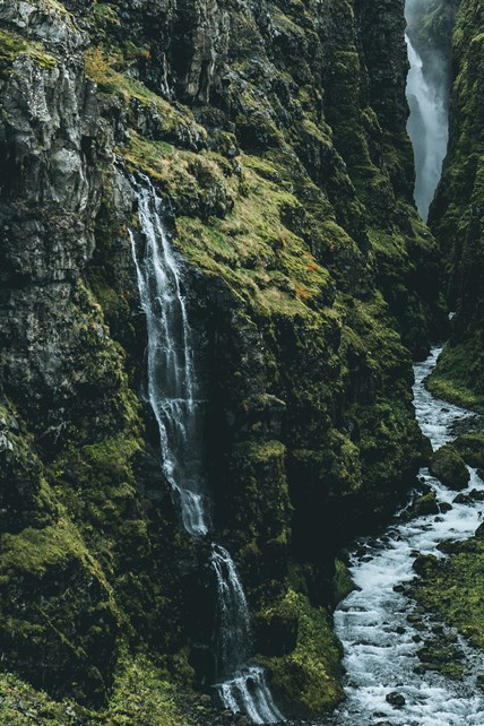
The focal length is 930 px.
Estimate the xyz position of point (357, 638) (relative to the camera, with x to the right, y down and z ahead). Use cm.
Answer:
(607, 1402, 4901)

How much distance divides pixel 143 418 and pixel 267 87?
3490cm

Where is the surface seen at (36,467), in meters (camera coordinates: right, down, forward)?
(-7.52, 3.77, 36.24)

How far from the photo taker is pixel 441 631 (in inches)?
1932

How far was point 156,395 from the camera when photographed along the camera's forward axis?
141 ft

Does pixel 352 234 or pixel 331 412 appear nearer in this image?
pixel 331 412

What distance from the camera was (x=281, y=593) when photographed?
4423cm

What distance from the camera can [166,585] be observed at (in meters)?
41.1

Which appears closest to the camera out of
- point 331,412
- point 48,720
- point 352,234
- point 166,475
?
point 48,720

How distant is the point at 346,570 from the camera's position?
55.3 meters

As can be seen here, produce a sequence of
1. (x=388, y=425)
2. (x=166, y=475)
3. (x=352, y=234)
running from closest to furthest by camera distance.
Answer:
(x=166, y=475), (x=388, y=425), (x=352, y=234)

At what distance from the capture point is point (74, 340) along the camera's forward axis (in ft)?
124

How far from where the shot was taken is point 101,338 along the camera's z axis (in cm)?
3926

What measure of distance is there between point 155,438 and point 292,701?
41.9 ft

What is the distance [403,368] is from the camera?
233ft

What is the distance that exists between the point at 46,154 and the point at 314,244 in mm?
28907

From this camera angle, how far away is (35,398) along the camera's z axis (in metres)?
37.0

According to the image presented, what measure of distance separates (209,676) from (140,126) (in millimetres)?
26629

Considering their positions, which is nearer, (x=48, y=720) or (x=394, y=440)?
(x=48, y=720)

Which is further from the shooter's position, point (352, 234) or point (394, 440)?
point (352, 234)

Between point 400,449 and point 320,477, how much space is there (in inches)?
584

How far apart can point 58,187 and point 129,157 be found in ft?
28.7

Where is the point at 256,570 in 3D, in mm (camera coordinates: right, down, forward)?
(761, 9318, 43603)
